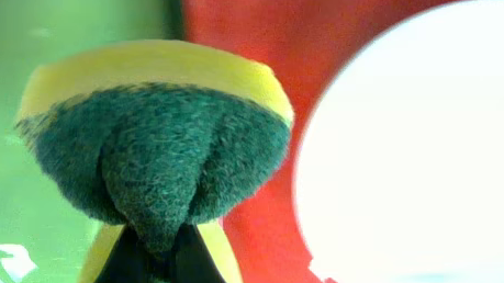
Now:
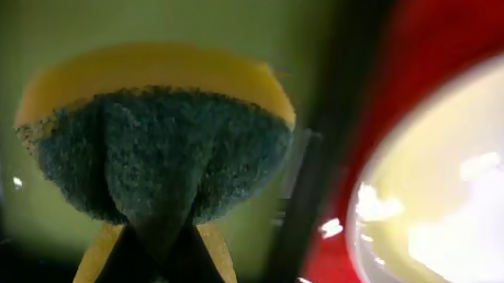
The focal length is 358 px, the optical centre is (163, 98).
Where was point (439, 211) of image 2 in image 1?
[318, 222]
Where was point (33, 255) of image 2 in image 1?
out of view
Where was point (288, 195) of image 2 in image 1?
hidden
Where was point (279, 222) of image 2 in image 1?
hidden
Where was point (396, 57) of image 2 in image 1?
hidden
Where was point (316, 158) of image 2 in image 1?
hidden
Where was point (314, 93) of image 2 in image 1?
hidden
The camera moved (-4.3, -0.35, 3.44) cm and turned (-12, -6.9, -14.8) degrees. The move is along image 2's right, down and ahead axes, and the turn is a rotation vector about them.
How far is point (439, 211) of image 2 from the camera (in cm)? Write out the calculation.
Match in image 1: (318, 222)
Lens distortion: small
Without the rotation = (318, 222) rotated by (12, 6.9, 14.8) degrees = (332, 188)
Parallax in x = 332 - 439 = -107 px
Pixels from centre = 332 - 163 = 169 px
Depth = (focal length * move right - pixels from centre * move ahead) / parallax = (358 * (-4.3) - 169 * 3.44) / (-107) = (-1539.4 - 581.36) / (-107) = -2120.76 / (-107) = 19.8 cm
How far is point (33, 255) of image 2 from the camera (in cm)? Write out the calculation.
Match in image 1: out of view, so can't triangulate
Estimated depth ≈ 24.4 cm
